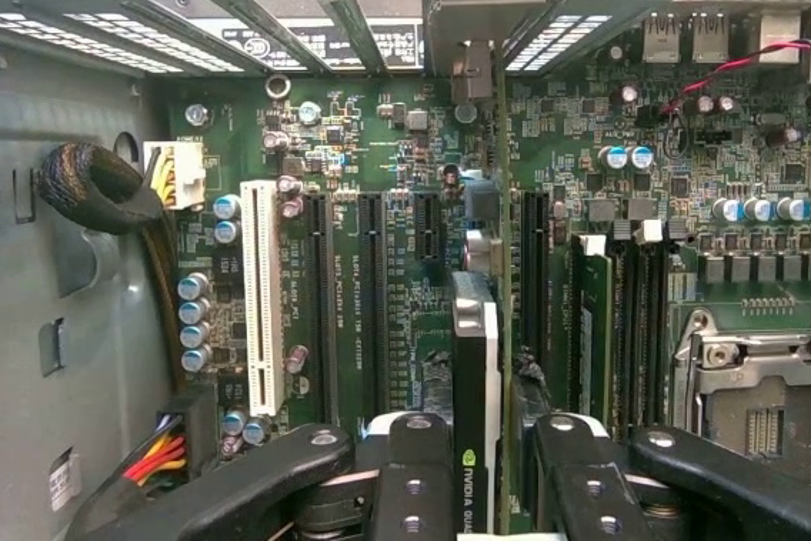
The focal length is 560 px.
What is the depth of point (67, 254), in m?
0.160
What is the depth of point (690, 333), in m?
0.221
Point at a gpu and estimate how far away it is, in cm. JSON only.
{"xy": [480, 384], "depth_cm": 13.5}
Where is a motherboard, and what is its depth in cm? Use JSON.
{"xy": [397, 227], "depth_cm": 21.4}
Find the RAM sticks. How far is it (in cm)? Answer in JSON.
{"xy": [587, 313], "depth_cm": 20.5}
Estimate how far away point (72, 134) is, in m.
0.163
